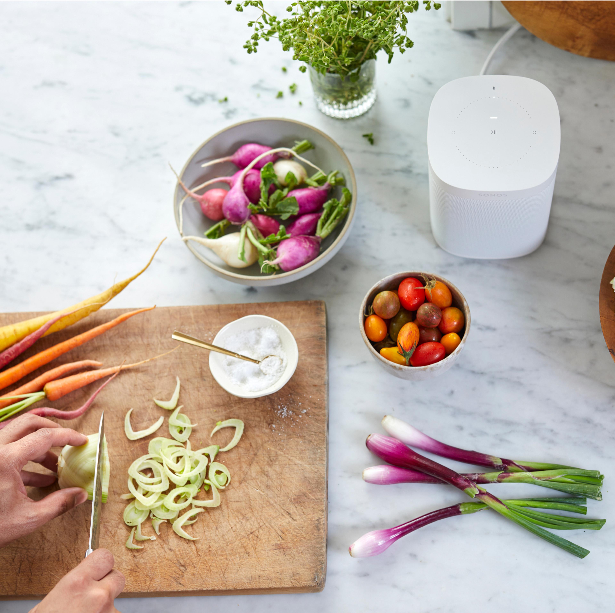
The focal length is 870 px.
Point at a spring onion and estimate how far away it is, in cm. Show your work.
Pixel: (461, 509)
Opposite edges: (348, 548), (603, 520)
Apparent span = sqrt((603 - 348)^2 + (548 - 520)^2) = 257 px
Physical span ≈ 22.2 cm
Distance = focal length * physical span / apparent span = 870 * 22.2 / 257 = 75.2 cm
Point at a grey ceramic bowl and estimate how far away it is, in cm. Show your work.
Pixel: (270, 138)
Opposite edges: (186, 235), (337, 144)
Apparent span = sqrt((337 - 186)^2 + (235 - 144)^2) = 176 px
Physical span ≈ 17.4 cm
Distance = focal length * physical span / apparent span = 870 * 17.4 / 176 = 86.0 cm
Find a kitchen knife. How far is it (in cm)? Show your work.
Pixel: (97, 492)
Opposite edges: (86, 557), (103, 411)
Apparent span = sqrt((103 - 86)^2 + (557 - 411)^2) = 147 px
Physical span ≈ 12.7 cm
Distance = focal length * physical span / apparent span = 870 * 12.7 / 147 = 75.2 cm
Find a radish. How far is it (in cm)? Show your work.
Pixel: (257, 151)
Opposite edges: (201, 165), (312, 146)
Apparent span = sqrt((312 - 201)^2 + (165 - 146)^2) = 113 px
Physical span ≈ 11.1 cm
Distance = focal length * physical span / apparent span = 870 * 11.1 / 113 = 85.5 cm
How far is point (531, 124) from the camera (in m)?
0.75
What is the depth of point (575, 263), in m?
0.83
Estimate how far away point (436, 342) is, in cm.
75.2
